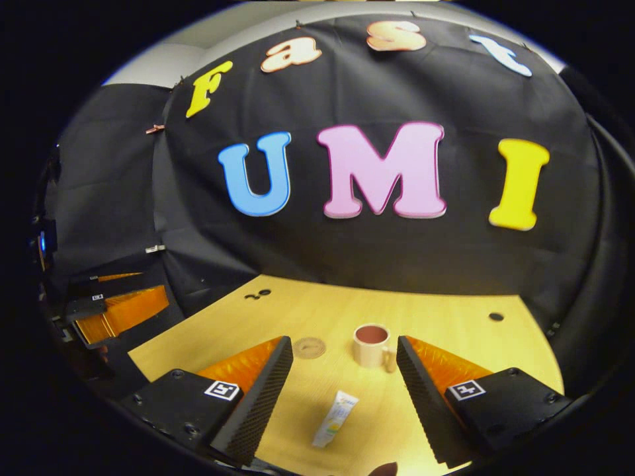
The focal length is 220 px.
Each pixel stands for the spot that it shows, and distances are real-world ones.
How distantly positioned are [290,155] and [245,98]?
0.32m

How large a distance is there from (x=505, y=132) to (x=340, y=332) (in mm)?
832

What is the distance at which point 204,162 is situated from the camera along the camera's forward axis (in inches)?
29.12

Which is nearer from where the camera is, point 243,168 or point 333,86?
point 333,86

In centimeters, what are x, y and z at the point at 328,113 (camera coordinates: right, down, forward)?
(1.9, -42.1, 53.2)

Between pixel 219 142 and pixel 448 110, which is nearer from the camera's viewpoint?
pixel 448 110

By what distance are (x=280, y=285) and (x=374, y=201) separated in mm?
582

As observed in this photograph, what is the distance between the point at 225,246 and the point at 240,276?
19.9 centimetres

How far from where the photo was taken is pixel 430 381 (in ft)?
0.22

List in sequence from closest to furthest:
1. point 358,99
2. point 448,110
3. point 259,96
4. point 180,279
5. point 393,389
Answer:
point 393,389 → point 448,110 → point 358,99 → point 259,96 → point 180,279

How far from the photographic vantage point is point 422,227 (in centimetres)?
56.8

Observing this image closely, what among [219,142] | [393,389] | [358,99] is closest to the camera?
[393,389]

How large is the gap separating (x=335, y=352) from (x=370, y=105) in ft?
2.50

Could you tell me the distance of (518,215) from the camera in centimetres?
42.9

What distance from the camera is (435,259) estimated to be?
59.1cm

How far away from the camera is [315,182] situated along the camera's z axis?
632 millimetres

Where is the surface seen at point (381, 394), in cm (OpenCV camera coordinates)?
(11.3, 35.1, 29.6)

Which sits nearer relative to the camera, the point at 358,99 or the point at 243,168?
the point at 358,99

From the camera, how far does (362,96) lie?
476mm

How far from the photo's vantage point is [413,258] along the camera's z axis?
0.62 meters

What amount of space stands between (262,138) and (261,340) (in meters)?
0.71

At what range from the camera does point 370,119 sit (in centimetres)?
50.0

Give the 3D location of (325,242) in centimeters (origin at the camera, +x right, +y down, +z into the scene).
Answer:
(2.7, 1.9, 71.2)
